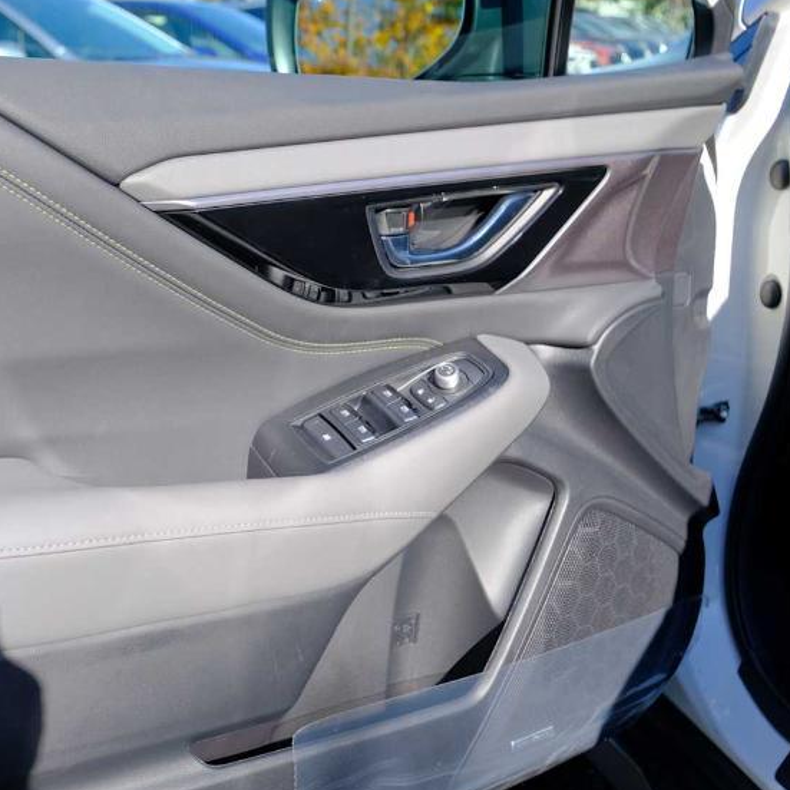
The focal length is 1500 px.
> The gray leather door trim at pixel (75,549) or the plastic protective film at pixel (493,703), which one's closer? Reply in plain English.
Of the gray leather door trim at pixel (75,549) and the plastic protective film at pixel (493,703), the one nearer the lens is the gray leather door trim.
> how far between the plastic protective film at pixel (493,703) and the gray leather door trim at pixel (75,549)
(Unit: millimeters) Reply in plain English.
Taking depth into account, the plastic protective film at pixel (493,703) and the gray leather door trim at pixel (75,549) are 401mm apart.
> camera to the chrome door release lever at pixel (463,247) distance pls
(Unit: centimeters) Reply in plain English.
The chrome door release lever at pixel (463,247) sits 121.4cm from the camera.
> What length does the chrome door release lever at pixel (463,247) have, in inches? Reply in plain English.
The real-world length of the chrome door release lever at pixel (463,247) comes to approximately 5.9in.
